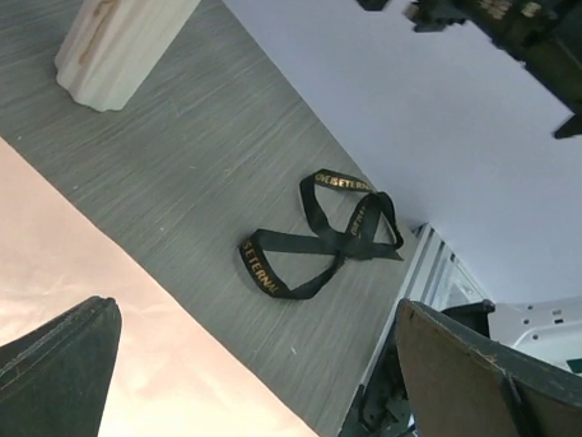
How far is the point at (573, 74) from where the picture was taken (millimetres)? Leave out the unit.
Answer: 283
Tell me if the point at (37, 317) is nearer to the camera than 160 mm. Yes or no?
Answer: No.
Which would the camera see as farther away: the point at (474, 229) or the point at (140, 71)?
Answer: point at (474, 229)
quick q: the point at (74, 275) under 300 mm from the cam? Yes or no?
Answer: No.
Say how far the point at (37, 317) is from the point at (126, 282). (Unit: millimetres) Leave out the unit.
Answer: 85
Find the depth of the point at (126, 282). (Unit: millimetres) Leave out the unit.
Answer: 445
